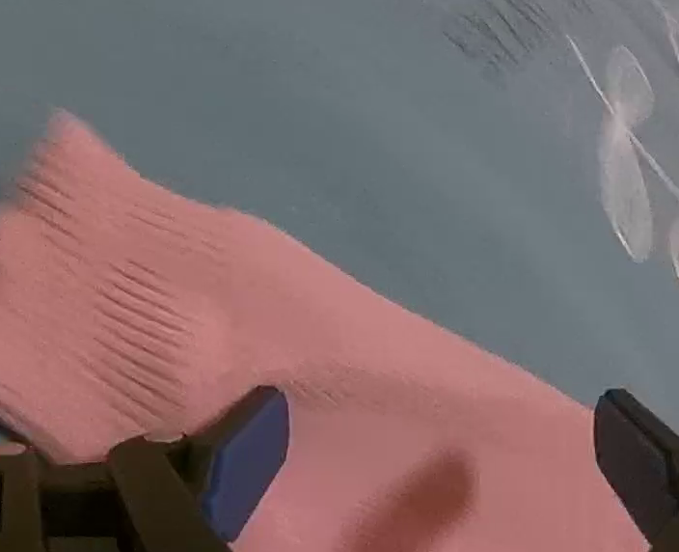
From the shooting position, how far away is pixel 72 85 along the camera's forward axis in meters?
0.17

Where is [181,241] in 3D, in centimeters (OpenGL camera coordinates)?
(-3.6, 0.7, -16.1)

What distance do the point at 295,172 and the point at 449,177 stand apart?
0.193 ft

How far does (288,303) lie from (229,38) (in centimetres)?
8.6

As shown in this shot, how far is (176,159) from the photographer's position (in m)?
0.18

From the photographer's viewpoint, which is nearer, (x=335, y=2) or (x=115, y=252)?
(x=115, y=252)

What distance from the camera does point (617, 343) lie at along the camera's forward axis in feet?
0.79

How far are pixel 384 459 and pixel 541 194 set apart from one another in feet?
0.43

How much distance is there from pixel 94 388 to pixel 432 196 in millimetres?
123

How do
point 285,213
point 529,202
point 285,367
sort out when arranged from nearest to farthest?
1. point 285,367
2. point 285,213
3. point 529,202

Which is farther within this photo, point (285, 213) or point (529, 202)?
point (529, 202)

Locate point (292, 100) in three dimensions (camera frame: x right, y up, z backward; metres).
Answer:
(-0.014, 0.051, -0.207)

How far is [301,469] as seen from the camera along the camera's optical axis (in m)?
0.16

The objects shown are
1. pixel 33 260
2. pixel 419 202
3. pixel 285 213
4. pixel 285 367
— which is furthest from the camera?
pixel 419 202

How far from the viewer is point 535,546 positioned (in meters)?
0.18

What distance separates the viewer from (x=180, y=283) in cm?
15.7

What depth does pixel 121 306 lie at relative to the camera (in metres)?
0.15

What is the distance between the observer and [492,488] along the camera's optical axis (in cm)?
17.8

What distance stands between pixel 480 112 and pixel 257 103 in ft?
0.31

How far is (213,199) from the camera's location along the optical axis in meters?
0.18

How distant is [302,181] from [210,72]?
4.1 cm

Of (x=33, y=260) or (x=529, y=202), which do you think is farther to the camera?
(x=529, y=202)

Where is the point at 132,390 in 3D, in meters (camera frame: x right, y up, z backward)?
(-0.043, -0.024, -0.144)
